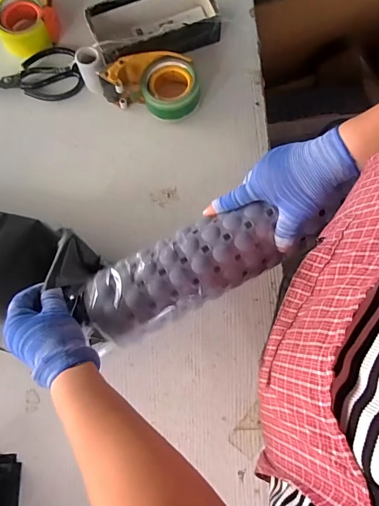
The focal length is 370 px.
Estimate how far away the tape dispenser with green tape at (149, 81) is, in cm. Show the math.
Endpoints: (102, 85), (199, 86)
Actual size ≈ 16.2 cm
Size in the image = √((199 - 102)² + (86 - 85)²) = 97 px
Depth = focal length × actual size / size in the image = 370 × 16.2 / 97 = 61.8 cm
